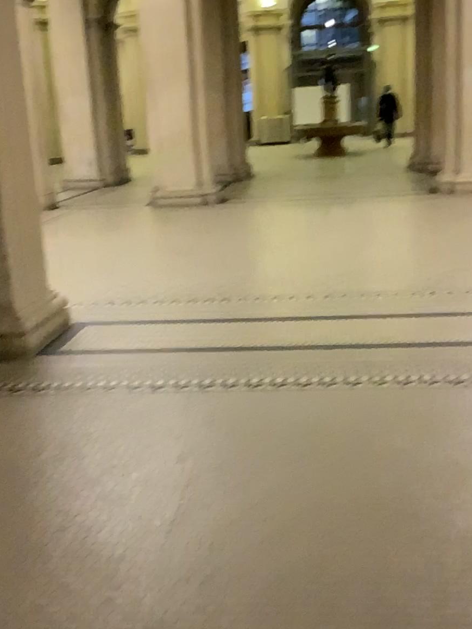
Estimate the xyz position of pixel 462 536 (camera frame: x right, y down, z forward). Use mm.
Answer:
(725, 712, 2771)

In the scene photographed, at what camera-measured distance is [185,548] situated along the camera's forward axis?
279 cm

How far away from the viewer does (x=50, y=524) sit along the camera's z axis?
9.84ft

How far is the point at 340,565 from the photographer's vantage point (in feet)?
8.67

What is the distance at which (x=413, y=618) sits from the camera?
7.68ft

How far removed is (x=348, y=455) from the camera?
3.48m

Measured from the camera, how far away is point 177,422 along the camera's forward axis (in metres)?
3.93

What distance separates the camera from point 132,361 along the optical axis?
488cm

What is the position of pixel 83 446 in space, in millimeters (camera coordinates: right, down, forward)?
(-646, 562, 3691)

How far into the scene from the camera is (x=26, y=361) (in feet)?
16.4

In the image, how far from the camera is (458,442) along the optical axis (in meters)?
3.55
